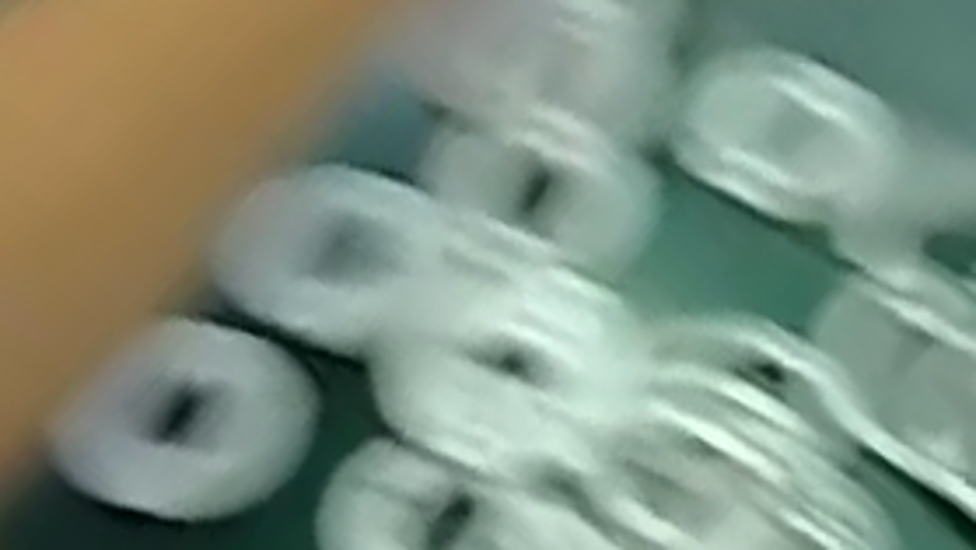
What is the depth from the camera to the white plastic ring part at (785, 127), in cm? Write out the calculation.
Edge pixels: (689, 82), (889, 183)
Physical size across the view ≈ 5.6 cm
Size in pixels = sqrt((889 - 689)^2 + (183 - 82)^2) = 224 px
Focal length ≈ 2040 px
Distance from the camera = focal length * physical size / size in pixels = 2040 * 5.6 / 224 = 51.0 cm
